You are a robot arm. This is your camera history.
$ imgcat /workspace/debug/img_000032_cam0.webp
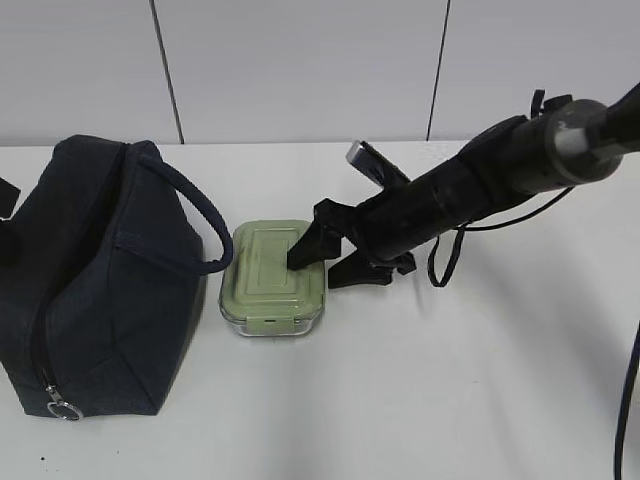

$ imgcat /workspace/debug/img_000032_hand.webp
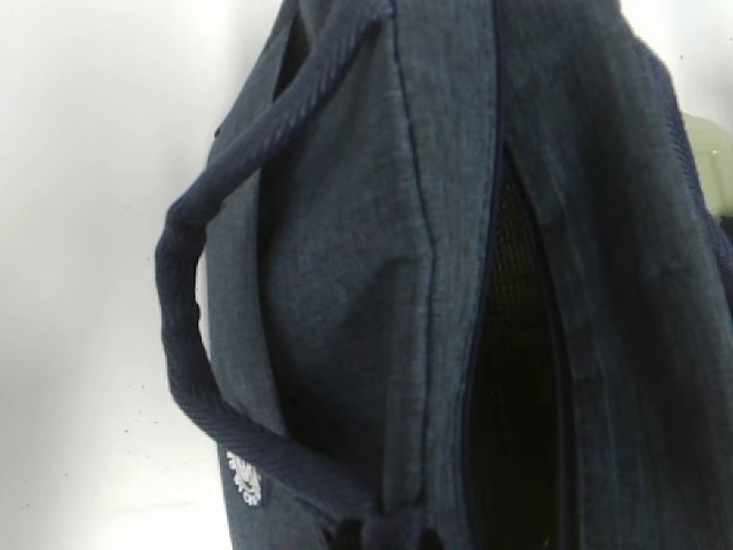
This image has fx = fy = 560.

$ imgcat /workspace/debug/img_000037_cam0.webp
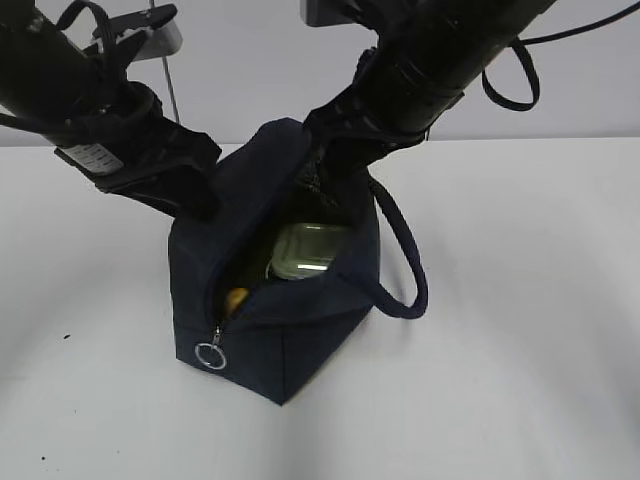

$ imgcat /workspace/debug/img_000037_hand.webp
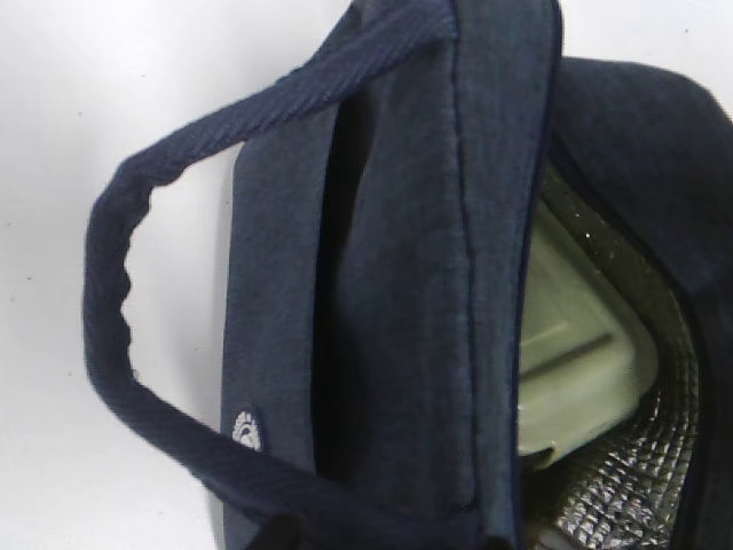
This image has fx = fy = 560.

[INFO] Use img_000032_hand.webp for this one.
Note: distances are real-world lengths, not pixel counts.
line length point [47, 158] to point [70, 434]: 6 inches
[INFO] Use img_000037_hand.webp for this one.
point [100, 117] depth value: 12 inches
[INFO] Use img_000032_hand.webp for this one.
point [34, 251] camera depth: 11 inches
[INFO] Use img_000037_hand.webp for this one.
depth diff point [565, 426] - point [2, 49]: -3 inches
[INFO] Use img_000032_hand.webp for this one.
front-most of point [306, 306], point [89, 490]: point [306, 306]
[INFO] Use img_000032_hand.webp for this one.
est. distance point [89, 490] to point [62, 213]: 5 inches
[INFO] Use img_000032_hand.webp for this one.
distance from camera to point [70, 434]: 11 inches
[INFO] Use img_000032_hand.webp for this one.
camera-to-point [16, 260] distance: 11 inches
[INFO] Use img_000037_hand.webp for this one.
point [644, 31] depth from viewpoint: 17 inches
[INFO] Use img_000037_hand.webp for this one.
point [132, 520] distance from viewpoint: 11 inches
